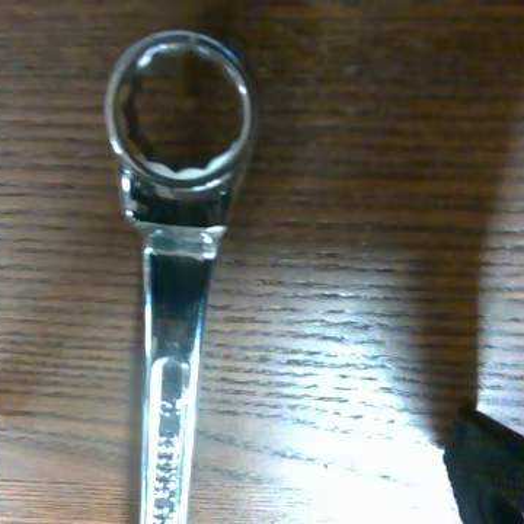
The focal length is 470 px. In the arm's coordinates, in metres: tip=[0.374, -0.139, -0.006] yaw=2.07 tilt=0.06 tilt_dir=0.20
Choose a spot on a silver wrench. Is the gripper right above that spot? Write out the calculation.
Silver wrench: pixel (175, 201)
Where the gripper would land: (218, 417)
Gap right in the picture ≈ -0.007 m
Gap up in the picture ≈ 0.050 m
Picture right, in the arm's axes = (cos(yaw), sin(yaw)) = (cos(2.07), sin(2.07)) = (-0.479, 0.878)
Picture up, in the arm's axes = (-sin(yaw), cos(yaw)) = (-0.878, -0.479)
Move = gap right × picture right + gap up × picture up = -0.007 × (-0.479, 0.878) + 0.050 × (-0.878, -0.479) = (-0.041, -0.030) m
Goal = tip + move = (0.374, -0.139) + (-0.041, -0.030) = (0.333, -0.169) m
Distance to move = √((-0.041)² + (-0.030)²) = 0.051 m
Lined up (within 0.02 m)? 0.051 ≥ 0.02, so no
